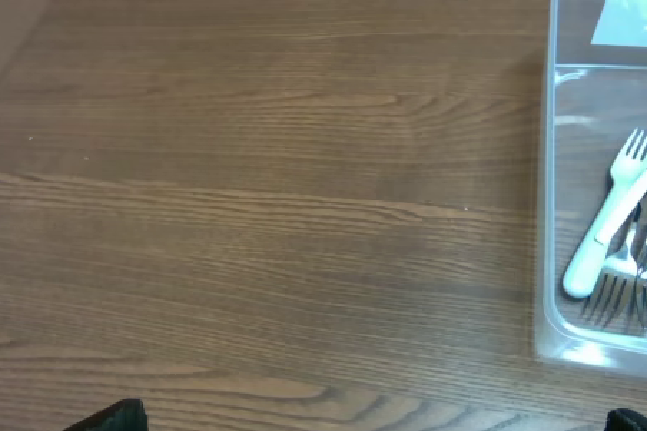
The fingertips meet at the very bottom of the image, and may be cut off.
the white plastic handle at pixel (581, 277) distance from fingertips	295 mm.
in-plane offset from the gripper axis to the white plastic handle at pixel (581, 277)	153 mm right / 92 mm down.
